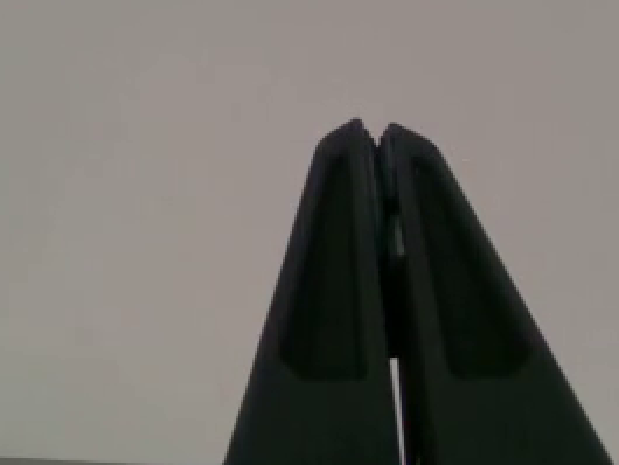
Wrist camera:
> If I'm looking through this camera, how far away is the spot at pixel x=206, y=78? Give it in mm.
Approx. 518 millimetres
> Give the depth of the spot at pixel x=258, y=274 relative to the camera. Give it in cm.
Approx. 40.4 centimetres
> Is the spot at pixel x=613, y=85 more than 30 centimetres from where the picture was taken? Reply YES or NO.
YES
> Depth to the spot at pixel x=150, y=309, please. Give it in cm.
Approx. 39.1 centimetres
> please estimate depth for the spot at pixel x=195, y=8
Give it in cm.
Approx. 57.9 centimetres
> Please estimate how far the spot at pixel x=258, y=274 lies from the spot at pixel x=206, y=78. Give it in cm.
Approx. 17.6 centimetres
